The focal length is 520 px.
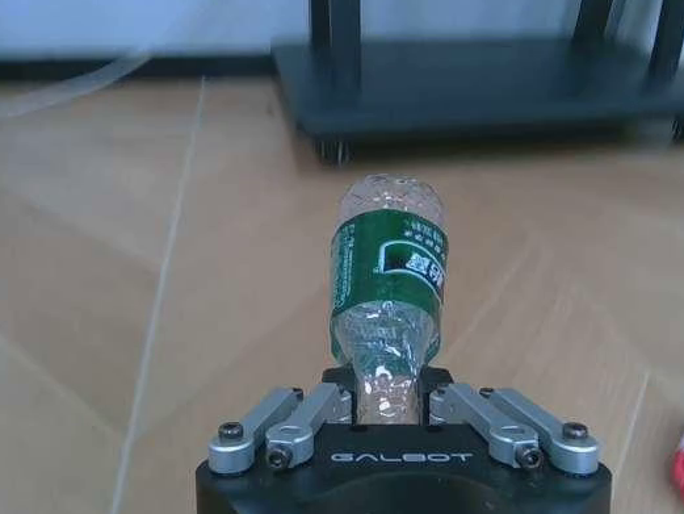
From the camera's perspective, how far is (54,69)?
3.045ft

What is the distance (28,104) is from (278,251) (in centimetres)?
57.1

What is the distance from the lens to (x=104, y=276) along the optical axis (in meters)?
0.46

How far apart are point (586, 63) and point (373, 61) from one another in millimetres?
338

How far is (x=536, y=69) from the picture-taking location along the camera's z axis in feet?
2.49

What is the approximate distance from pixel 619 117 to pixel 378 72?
0.33 meters

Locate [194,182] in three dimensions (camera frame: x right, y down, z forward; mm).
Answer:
(-172, -88, 610)

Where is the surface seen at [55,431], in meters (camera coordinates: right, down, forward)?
(-0.184, 0.113, 0.333)

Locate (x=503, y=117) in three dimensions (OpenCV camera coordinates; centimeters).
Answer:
(20.7, -17.8, 65.1)

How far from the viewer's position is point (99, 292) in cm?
44.2

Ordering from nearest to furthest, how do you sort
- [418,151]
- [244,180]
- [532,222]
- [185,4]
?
[532,222]
[244,180]
[418,151]
[185,4]

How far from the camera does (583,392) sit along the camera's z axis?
1.190 ft

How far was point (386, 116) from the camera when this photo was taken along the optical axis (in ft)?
2.03

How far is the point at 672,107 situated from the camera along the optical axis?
2.276 ft

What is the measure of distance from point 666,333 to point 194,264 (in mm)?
414

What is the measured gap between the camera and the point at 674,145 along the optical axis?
750mm

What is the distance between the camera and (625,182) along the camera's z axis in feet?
2.12

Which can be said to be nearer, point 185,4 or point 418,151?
point 418,151

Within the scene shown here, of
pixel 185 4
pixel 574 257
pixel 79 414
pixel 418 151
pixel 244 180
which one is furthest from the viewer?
pixel 185 4

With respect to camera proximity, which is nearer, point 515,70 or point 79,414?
point 79,414

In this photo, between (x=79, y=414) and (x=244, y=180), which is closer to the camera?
(x=79, y=414)

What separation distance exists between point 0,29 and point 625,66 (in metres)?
1.06

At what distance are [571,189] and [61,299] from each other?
563 mm
